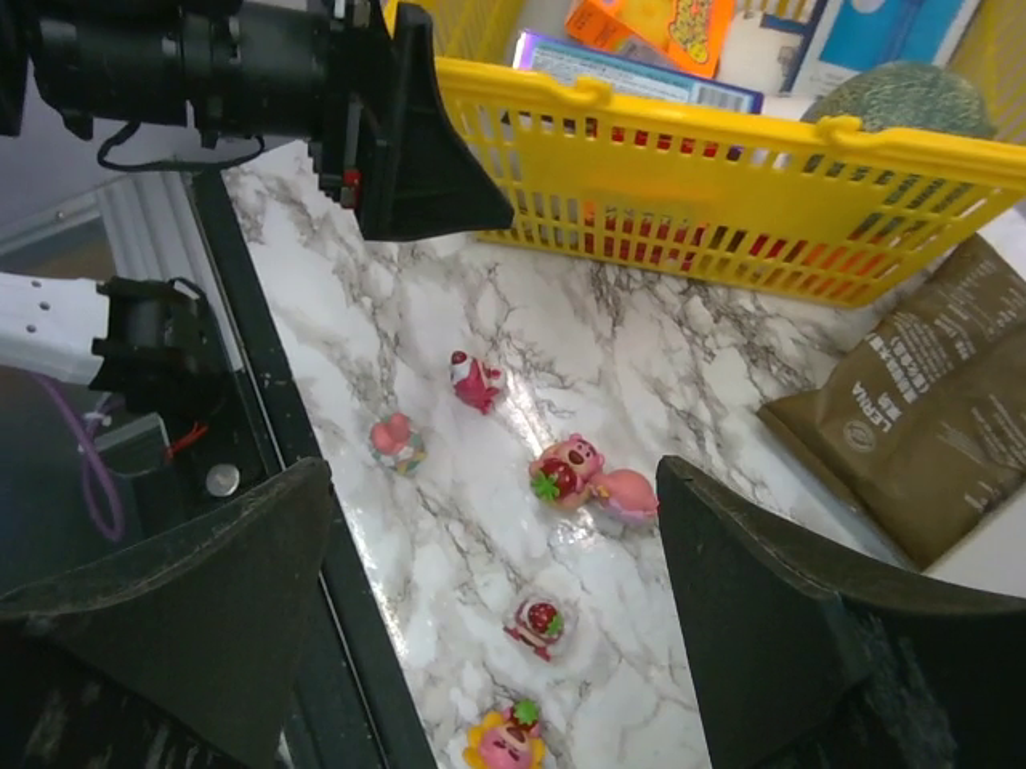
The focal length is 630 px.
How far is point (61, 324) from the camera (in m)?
0.421
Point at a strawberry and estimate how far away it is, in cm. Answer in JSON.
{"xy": [553, 481], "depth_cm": 48.4}
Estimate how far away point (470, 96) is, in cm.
40.6
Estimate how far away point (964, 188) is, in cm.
39.9
